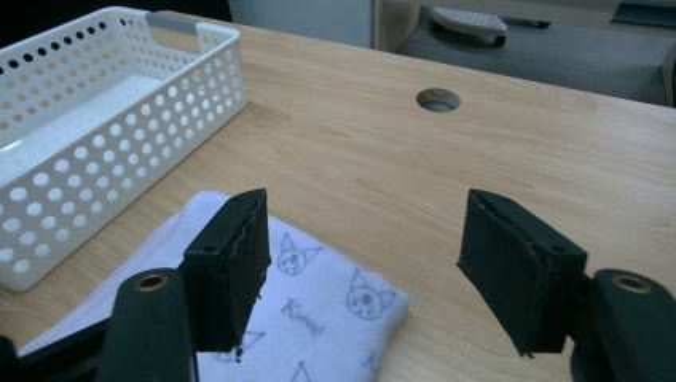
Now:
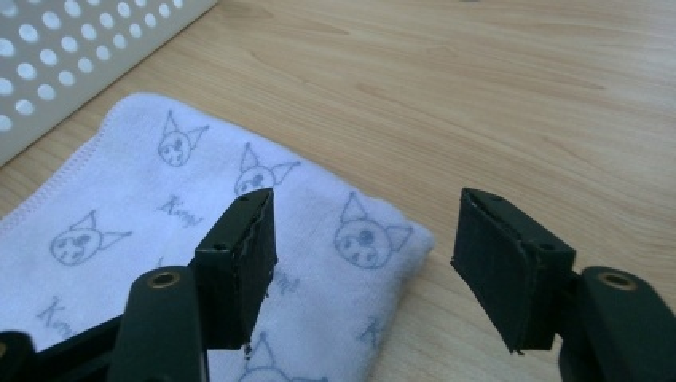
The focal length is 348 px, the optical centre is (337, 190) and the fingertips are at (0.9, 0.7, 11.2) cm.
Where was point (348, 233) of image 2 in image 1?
[355, 296]
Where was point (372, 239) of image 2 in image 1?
[370, 300]
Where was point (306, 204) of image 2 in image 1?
[328, 276]
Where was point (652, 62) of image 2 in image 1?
[566, 167]
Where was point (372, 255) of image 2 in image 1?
[370, 311]
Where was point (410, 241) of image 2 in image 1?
[395, 301]
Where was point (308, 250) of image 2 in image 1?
[329, 307]
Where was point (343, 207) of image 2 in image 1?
[352, 279]
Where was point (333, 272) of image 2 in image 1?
[346, 322]
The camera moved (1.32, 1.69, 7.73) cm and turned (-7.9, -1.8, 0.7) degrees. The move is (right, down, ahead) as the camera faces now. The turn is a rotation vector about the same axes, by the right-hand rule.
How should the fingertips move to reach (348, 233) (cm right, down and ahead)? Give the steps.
In image 1: (355, 296)
Lens distortion: small
Without the rotation = (355, 296) rotated by (7.9, 1.8, -0.7) degrees = (366, 245)
Disparity in x = 366 - 348 = 18 px
Pixels from centre = 366 - 337 = 29 px
Depth = (focal length * move right - pixels from centre * move ahead) / disparity = (348 * 1.32 - 29 * 7.73) / 18 = (459.36 - 224.17) / 18 = 235.19 / 18 = 13.1 cm
Right of the camera = (x - centre x) * depth / focal length = (348 - 337) * 13.1 / 348 = 0.4 cm
Down from the camera = (y - centre y) * depth / focal length = (233 - 190) * 13.1 / 348 = 1.6 cm
From the fingertips = (right, down, depth) - fingertips = (0.4, 1.6, 13.1) - (0.9, 0.7, 11.2) = (-0.5, 0.9, 1.9) cm
Between the fingers? maybe
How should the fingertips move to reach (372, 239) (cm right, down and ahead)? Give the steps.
In image 1: (370, 300)
Lens distortion: small
Without the rotation = (370, 300) rotated by (7.9, 1.8, -0.7) degrees = (381, 249)
Disparity in y = 249 - 239 = 10 px
Pixels from centre = 249 - 190 = 59 px
Depth = (focal length * move down - pixels from centre * move ahead) / disparity = (348 * 1.69 - 59 * 7.73) / 10 = (588.12 - 456.07) / 10 = 132.05 / 10 = 13.2 cm
Right of the camera = (x - centre x) * depth / focal length = (372 - 337) * 13.2 / 348 = 1.3 cm
Down from the camera = (y - centre y) * depth / focal length = (239 - 190) * 13.2 / 348 = 1.9 cm
From the fingertips = (right, down, depth) - fingertips = (1.3, 1.9, 13.2) - (0.9, 0.7, 11.2) = (0.4, 1.2, 2.0) cm
Between the fingers? maybe
